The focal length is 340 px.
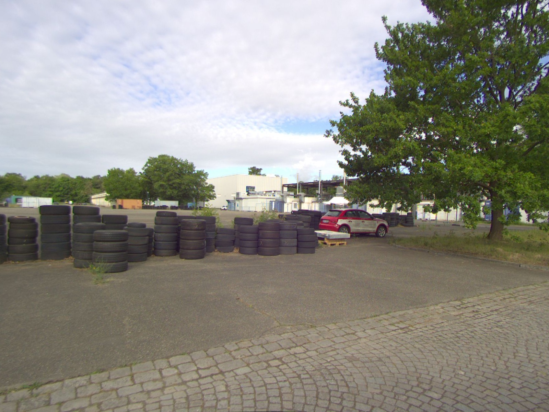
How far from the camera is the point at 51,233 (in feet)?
27.1

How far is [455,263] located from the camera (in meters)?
9.99

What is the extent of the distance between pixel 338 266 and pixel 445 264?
3334 mm

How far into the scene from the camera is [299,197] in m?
79.8

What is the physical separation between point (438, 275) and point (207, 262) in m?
5.62

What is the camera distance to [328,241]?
13783 millimetres

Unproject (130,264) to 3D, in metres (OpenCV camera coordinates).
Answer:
(-3.36, 1.31, 7.84)

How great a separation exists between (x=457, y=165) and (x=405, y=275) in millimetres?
3408

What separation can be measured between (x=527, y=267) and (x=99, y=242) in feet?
37.4

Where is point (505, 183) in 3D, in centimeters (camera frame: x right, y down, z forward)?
(657, -61, 968)

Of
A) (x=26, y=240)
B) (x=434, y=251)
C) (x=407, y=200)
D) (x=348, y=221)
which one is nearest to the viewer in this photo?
(x=26, y=240)

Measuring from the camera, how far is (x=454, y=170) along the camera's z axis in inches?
366

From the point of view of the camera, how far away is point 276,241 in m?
10.6

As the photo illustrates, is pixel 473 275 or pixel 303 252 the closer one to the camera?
pixel 473 275

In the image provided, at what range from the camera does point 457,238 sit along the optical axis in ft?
51.8

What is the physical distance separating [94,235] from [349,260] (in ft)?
21.4

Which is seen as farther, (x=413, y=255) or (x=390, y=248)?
(x=390, y=248)

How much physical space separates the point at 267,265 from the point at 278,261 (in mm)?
723

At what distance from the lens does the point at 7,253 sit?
789 cm

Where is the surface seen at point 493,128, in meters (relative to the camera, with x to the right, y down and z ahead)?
(6.63, -2.24, 10.29)

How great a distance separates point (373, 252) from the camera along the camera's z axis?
1163cm

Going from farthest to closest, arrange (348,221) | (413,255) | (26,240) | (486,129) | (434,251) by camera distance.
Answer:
(348,221)
(434,251)
(413,255)
(486,129)
(26,240)

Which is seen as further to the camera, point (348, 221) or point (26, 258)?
point (348, 221)
